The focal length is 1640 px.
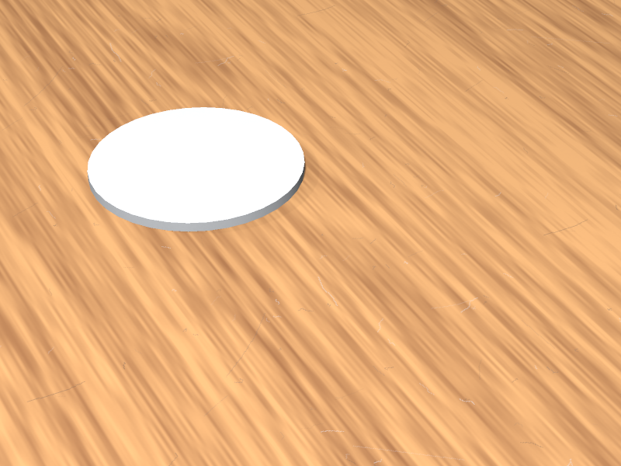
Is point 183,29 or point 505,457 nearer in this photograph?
point 505,457

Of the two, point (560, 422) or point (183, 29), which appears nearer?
point (560, 422)

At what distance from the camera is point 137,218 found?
2.109 feet

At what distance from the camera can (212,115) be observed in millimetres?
705

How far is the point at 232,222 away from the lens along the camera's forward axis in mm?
642

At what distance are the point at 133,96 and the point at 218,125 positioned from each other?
0.168ft

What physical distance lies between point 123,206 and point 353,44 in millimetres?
170

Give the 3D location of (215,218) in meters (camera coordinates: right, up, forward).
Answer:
(-0.037, 0.006, 0.640)

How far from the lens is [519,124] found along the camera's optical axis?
0.705 meters

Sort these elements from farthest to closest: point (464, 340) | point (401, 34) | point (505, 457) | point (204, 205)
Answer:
point (401, 34), point (204, 205), point (464, 340), point (505, 457)

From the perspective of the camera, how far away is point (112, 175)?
2.186ft

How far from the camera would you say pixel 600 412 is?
0.550m

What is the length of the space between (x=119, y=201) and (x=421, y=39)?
0.192 m

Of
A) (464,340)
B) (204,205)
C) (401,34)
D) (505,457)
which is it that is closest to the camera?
(505,457)

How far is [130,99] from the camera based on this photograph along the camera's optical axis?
0.726 m

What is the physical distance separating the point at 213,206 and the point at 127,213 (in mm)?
34

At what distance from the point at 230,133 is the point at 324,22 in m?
0.116

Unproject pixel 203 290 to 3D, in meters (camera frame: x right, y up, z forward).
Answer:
(-0.040, -0.021, 0.609)

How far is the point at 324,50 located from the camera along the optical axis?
76.1 cm

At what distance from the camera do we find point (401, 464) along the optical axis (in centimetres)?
53.0

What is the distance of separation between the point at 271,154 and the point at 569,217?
12.6 cm

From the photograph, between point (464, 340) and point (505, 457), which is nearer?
point (505, 457)

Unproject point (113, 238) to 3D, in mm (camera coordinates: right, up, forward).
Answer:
(-77, -2, 637)
